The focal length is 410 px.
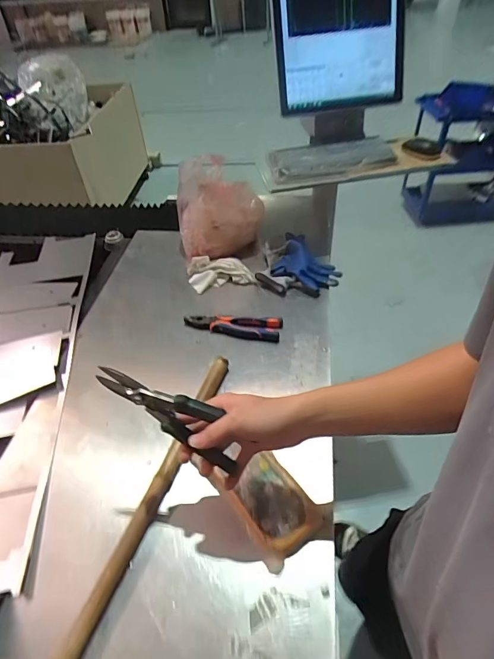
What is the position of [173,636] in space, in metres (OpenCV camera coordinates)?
(-0.083, 0.348, 0.463)

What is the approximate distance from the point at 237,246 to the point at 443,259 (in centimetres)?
166.5

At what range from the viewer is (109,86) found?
2113 millimetres

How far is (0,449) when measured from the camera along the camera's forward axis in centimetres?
65.1

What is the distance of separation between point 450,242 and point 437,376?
2.025 m

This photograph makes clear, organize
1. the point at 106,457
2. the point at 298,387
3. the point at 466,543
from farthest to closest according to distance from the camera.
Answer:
the point at 298,387 → the point at 106,457 → the point at 466,543

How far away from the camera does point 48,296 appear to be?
889 millimetres

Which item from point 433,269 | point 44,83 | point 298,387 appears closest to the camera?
point 298,387

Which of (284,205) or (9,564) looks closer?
(9,564)

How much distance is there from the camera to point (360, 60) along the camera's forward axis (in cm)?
87.0

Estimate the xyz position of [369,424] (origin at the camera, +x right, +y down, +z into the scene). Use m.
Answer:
(0.138, 0.107, 0.463)

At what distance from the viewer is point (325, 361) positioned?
29.09 inches

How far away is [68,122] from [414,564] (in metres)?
2.315

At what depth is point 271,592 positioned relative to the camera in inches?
19.28

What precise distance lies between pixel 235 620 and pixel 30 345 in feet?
1.905

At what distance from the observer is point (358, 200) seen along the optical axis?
2.039 m

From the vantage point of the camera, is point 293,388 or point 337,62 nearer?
point 293,388

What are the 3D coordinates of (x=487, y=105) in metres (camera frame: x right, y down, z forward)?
(1.135, -1.054, 1.927)

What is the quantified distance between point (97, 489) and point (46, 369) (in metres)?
0.253

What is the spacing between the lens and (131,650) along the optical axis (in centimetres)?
45.0

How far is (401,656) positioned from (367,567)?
0.128 metres

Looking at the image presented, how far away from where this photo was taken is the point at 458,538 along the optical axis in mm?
315

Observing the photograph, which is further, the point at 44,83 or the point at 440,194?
the point at 440,194
